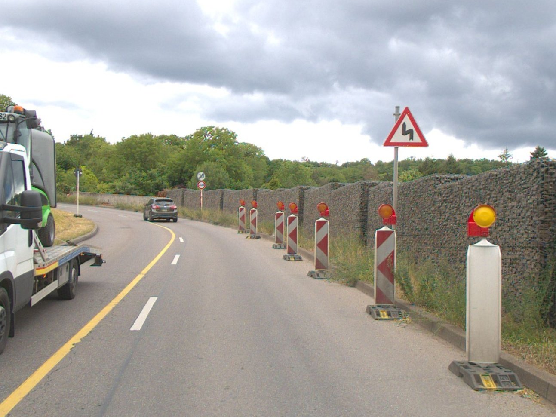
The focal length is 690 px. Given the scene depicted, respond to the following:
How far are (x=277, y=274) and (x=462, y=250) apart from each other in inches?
209

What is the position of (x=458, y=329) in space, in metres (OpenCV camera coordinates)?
(2.09, 1.34, 8.20)

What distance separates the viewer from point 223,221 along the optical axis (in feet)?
131

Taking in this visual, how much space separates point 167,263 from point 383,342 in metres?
10.2

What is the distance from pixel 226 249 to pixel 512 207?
14.2 meters

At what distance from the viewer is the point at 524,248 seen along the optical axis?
29.4ft

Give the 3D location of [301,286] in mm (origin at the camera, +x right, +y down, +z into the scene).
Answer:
(443, 1423, 13329)

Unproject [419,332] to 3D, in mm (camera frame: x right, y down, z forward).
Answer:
(1754, 1481, 8772)

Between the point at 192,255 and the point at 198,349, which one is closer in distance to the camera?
the point at 198,349

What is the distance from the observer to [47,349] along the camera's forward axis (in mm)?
7302

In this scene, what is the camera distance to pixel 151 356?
23.0ft

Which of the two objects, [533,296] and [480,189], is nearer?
[533,296]

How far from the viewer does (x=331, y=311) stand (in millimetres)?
10372

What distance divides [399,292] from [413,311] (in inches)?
96.0

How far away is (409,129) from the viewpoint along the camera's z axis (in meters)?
13.1

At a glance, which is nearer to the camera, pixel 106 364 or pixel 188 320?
pixel 106 364

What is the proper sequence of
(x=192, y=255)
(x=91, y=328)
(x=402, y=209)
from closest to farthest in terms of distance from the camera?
(x=91, y=328)
(x=402, y=209)
(x=192, y=255)

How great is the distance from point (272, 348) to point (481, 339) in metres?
2.22

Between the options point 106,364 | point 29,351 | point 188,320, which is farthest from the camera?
point 188,320

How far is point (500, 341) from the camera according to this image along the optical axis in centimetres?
651

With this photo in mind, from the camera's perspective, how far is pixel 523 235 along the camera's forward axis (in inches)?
356

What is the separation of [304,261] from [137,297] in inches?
325

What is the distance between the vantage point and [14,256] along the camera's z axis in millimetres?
7258
